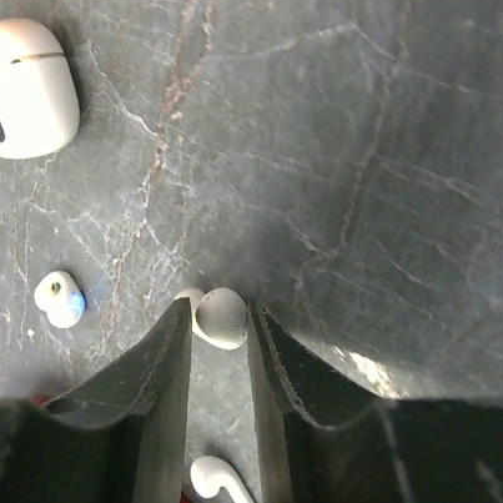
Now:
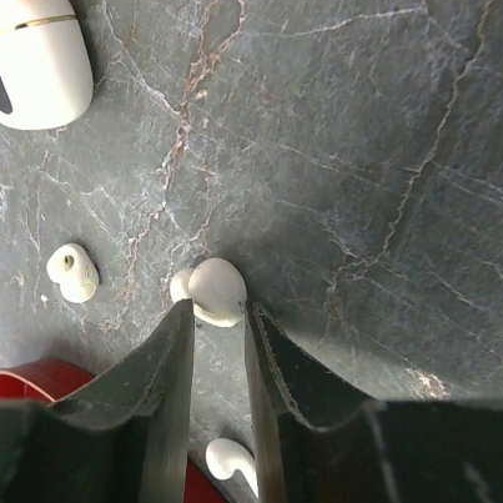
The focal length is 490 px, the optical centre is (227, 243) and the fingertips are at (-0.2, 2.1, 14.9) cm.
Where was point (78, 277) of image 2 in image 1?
[64, 302]
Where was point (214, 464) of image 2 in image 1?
[199, 482]
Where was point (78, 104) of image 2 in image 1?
[66, 129]
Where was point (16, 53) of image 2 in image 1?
[11, 85]
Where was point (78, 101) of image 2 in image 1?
[66, 127]
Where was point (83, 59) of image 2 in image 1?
[70, 91]
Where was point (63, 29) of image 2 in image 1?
[53, 63]
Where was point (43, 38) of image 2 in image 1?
[36, 69]
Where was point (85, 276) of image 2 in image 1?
[71, 301]
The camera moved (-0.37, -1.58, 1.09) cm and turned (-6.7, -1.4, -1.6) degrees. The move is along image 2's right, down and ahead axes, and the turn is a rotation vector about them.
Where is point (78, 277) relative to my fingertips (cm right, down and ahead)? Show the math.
Match in image 1: (64, 302)
Lens distortion: small
Corrected for the turn = (64, 302) rotated by (6.7, 1.4, 1.6) degrees = (77, 240)
Shift in y = 240 − 277 = -37 px
Pixels from centre = 240 − 243 = -3 px
Depth = (focal length × move down − pixels from centre × move ahead) / shift = (490 × (-1.58) − (-3) × 1.09) / (-37) = (-774.2 − (-3.27)) / (-37) = -770.93 / (-37) = 20.8 cm
Right of the camera = (x − centre x) × depth / focal length = (78 − 227) × 20.8 / 490 = -6.3 cm
Down from the camera = (y − centre y) × depth / focal length = (277 − 243) × 20.8 / 490 = 1.4 cm
From the fingertips = (right, down, depth) − fingertips = (-6.3, 1.4, 20.8) − (-0.2, 2.1, 14.9) = (-6.1, -0.7, 5.9) cm
Between the fingers? no
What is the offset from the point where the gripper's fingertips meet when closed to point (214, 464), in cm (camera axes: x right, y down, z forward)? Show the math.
Match in image 1: (199, 482)
Lens distortion: small
Corrected for the turn = (199, 482) rotated by (6.7, 1.4, 1.6) degrees = (206, 414)
Shift in y = 414 − 464 = -50 px
Pixels from centre = 414 − 243 = 171 px
Depth = (focal length × move down − pixels from centre × move ahead) / shift = (490 × (-1.58) − 171 × 1.09) / (-50) = (-774.2 − 186.39) / (-50) = -960.59 / (-50) = 19.2 cm
Right of the camera = (x − centre x) × depth / focal length = (214 − 227) × 19.2 / 490 = -0.5 cm
Down from the camera = (y − centre y) × depth / focal length = (464 − 243) × 19.2 / 490 = 8.7 cm
From the fingertips = (right, down, depth) − fingertips = (-0.5, 8.7, 19.2) − (-0.2, 2.1, 14.9) = (-0.3, 6.6, 4.3) cm
Between the fingers? no
